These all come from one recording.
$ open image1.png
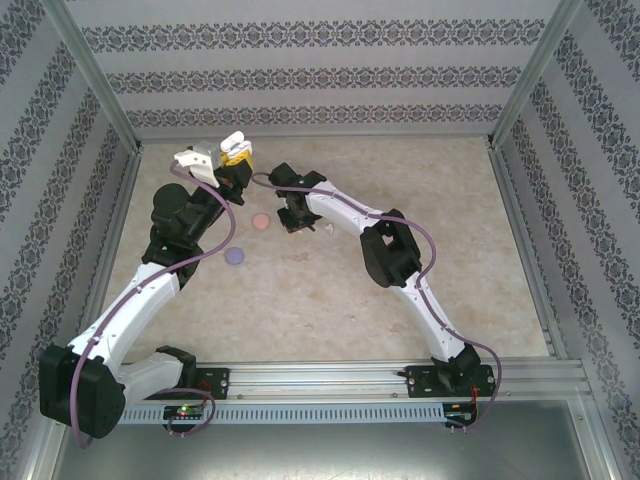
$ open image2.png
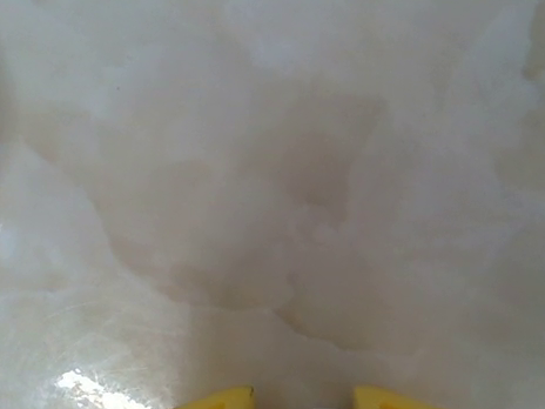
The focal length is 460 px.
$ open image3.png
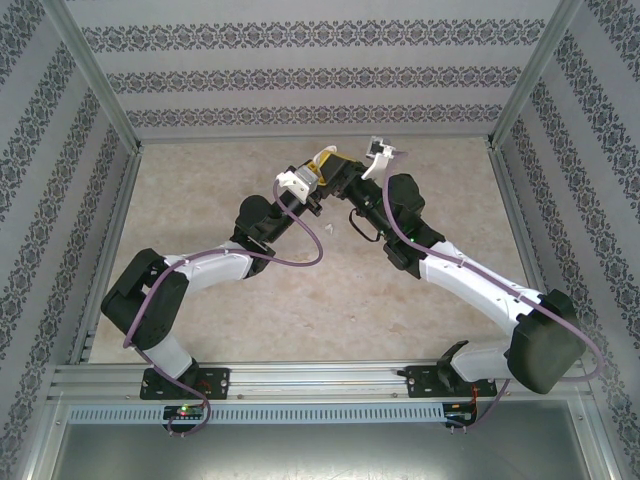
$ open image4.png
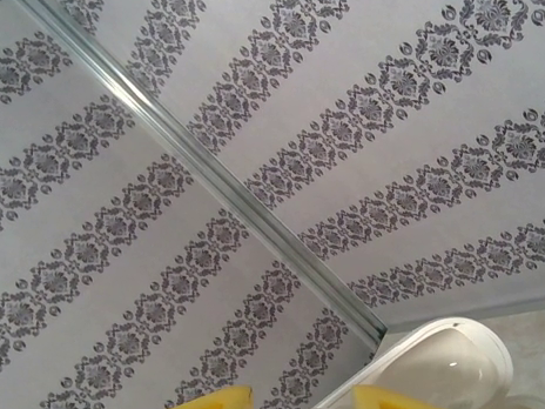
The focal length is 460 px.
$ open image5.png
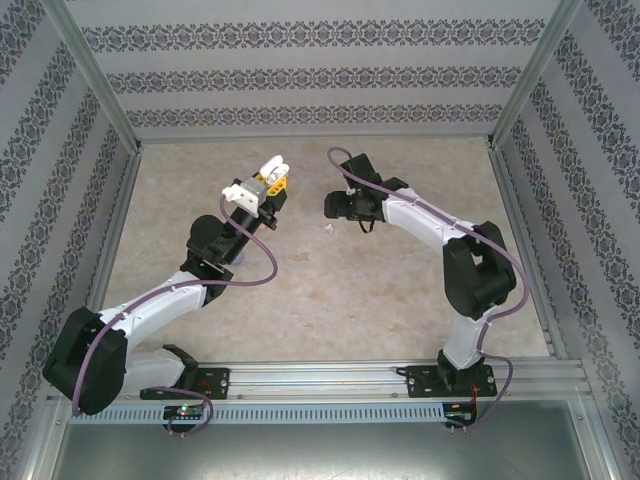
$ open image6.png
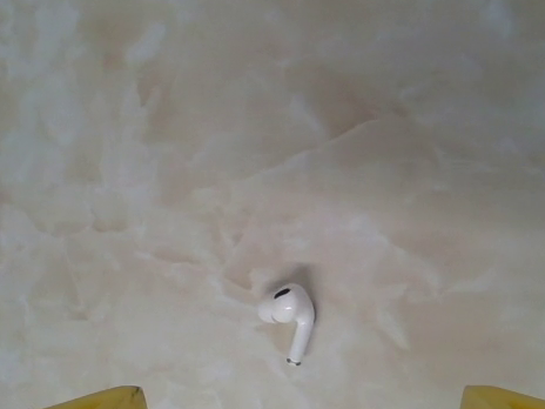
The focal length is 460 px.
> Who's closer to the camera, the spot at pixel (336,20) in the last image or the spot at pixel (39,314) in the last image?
the spot at pixel (336,20) in the last image
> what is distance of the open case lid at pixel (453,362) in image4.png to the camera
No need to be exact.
91mm
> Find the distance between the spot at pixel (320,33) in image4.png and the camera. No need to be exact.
548mm
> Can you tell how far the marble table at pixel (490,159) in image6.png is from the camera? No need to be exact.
176mm
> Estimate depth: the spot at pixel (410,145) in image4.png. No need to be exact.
577mm
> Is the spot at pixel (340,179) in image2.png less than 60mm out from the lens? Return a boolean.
false
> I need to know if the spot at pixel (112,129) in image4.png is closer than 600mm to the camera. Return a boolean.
false
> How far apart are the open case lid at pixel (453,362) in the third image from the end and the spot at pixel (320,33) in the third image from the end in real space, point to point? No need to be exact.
512mm
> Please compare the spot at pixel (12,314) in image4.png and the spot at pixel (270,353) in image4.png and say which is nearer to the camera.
the spot at pixel (12,314) in image4.png
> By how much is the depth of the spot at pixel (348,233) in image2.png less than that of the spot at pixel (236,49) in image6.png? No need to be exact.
129mm
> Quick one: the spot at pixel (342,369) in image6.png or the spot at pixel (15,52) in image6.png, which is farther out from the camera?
the spot at pixel (15,52) in image6.png
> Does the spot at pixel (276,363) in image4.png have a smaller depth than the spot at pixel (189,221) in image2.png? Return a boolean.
false
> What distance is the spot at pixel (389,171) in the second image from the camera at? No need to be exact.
85mm
